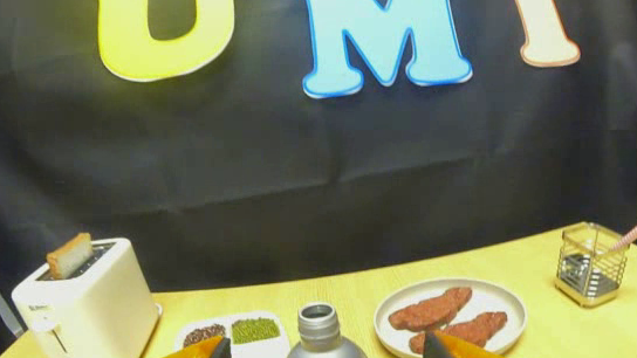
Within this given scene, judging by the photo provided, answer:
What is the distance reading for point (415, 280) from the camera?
1.850 ft

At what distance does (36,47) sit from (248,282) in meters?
0.682

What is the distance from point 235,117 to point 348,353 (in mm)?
516

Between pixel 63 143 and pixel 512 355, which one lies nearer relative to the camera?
pixel 512 355

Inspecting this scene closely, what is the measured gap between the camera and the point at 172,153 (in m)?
0.628

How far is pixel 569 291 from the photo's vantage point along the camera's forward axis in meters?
0.412

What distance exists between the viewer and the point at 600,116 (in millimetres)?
697

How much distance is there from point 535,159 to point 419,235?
0.306 m

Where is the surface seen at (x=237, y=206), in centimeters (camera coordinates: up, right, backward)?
(-5.4, -14.1, -65.2)

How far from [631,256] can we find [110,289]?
2.498ft

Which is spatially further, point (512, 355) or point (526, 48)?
point (526, 48)

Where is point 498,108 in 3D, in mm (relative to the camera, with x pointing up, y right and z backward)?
(160, 346, -675)

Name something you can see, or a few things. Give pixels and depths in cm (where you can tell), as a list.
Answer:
- straw [632,234]: 36.8 cm
- toaster [87,309]: 34.1 cm
- glass holder [589,264]
- plate [494,302]: 43.9 cm
- small dish [247,343]: 43.8 cm

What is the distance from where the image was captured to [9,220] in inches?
23.81

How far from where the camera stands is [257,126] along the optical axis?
64.1 centimetres

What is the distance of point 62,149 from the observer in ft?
1.964

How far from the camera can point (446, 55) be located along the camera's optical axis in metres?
0.655

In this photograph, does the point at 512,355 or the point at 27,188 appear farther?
the point at 27,188
